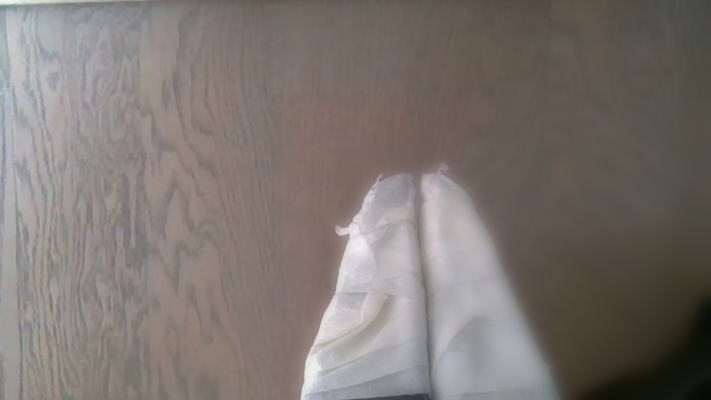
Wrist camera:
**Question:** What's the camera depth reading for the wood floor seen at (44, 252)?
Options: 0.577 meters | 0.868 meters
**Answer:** 0.577 meters

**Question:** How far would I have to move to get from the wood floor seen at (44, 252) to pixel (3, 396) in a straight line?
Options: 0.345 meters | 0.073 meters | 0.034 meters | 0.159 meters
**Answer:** 0.159 meters

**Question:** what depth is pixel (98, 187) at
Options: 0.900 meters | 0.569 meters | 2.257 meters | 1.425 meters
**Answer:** 0.569 meters

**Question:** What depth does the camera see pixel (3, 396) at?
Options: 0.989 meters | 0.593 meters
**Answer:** 0.593 meters

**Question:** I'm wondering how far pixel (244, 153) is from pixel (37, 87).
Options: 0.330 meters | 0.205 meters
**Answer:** 0.205 meters

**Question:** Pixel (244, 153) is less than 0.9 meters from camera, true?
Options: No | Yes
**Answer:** Yes

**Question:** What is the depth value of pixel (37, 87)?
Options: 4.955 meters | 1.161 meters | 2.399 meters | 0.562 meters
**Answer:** 0.562 meters

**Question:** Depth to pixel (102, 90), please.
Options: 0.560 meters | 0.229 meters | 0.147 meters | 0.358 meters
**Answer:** 0.560 meters

